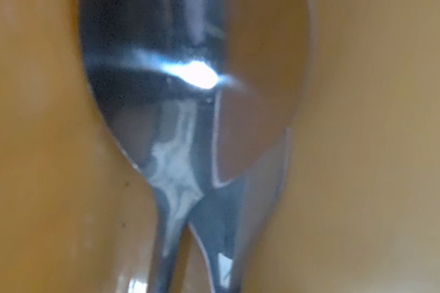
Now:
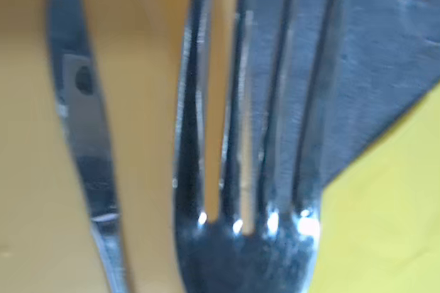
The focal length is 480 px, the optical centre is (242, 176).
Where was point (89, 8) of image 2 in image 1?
out of view
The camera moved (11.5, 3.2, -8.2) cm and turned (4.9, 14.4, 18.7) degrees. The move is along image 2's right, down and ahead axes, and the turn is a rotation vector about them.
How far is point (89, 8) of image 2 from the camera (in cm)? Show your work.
Same point in image 1: out of view, so can't triangulate
Depth by eye ≈ 18.0 cm
